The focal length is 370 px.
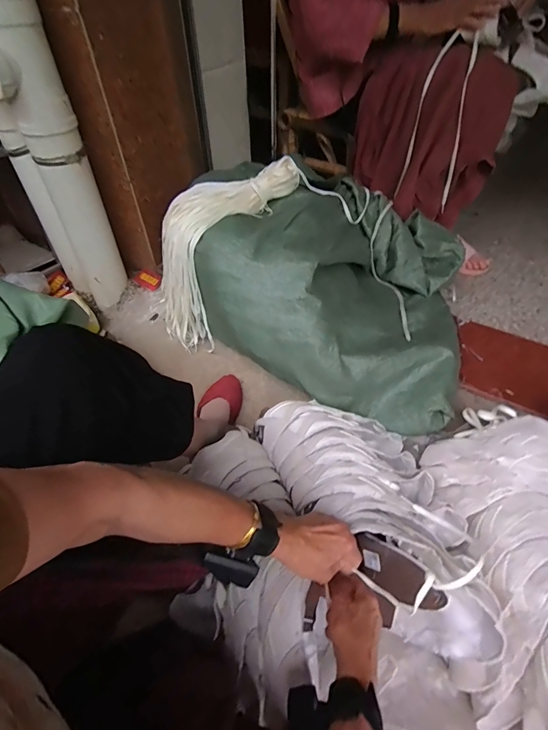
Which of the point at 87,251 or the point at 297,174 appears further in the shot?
the point at 87,251

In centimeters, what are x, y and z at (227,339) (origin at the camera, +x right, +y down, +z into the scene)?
(-10.7, -5.9, 85.5)

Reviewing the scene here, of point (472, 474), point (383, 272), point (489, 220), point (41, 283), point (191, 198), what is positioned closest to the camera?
point (472, 474)

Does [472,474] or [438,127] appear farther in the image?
[438,127]

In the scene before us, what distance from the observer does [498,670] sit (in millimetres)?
454

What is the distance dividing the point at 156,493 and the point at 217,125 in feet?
3.909

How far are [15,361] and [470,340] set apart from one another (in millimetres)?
889

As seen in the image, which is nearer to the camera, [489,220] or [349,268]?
[349,268]

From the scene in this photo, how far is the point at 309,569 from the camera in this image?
1.412 ft

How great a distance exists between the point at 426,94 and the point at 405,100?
0.047 meters

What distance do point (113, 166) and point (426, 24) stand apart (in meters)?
0.775

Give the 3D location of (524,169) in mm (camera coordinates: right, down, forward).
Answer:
(892, -696, 1317)

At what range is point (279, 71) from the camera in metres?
1.112

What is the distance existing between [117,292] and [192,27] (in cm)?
68.9

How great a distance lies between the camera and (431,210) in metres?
0.921

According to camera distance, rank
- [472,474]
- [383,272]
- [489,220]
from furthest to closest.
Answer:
[489,220]
[383,272]
[472,474]

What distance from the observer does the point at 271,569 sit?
481mm

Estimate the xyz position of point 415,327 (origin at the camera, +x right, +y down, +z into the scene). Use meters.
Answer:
(0.316, -0.082, 0.821)

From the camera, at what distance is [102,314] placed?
1043 mm

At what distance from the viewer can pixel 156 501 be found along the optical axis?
1.077 feet

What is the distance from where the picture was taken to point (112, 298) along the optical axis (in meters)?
1.111

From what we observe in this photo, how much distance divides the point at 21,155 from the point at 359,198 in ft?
2.543

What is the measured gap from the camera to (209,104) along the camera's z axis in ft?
3.520
